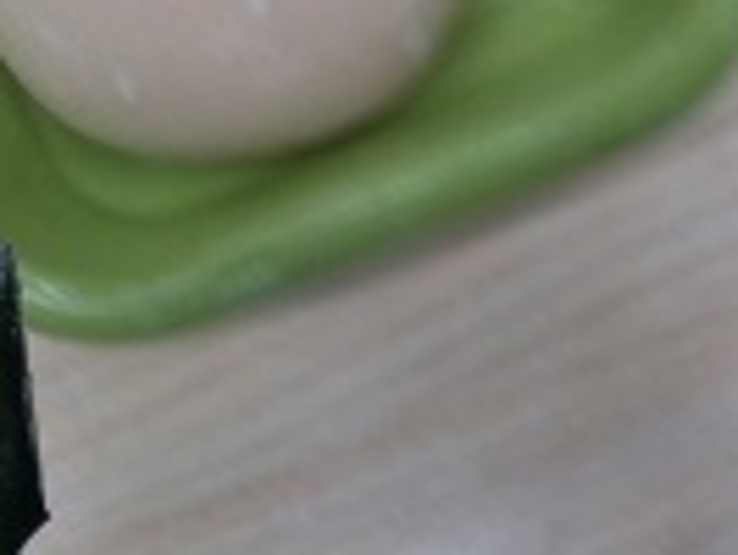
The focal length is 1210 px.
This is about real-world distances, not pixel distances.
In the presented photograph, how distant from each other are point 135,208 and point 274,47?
3.2 centimetres

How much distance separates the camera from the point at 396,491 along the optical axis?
6.50 inches

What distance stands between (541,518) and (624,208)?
0.145ft

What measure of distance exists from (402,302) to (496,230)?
0.016 meters

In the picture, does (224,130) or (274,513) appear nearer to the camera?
(224,130)

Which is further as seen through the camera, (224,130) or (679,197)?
(679,197)

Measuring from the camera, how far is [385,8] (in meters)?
0.117

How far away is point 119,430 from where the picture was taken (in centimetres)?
16.9

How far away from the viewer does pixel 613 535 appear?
162 mm

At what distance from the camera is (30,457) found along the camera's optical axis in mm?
97

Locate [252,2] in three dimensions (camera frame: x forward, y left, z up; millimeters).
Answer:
(116, 11, 26)

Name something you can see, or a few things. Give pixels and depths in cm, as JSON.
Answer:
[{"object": "green soap dish", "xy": [657, 2], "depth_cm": 11.9}]

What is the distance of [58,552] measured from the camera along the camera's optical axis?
0.174 m

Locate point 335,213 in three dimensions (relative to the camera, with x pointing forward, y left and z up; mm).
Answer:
(122, 3, 6)

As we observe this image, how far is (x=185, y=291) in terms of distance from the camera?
0.127m

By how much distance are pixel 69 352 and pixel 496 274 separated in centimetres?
5.9

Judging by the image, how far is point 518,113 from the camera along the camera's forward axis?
11.5 centimetres
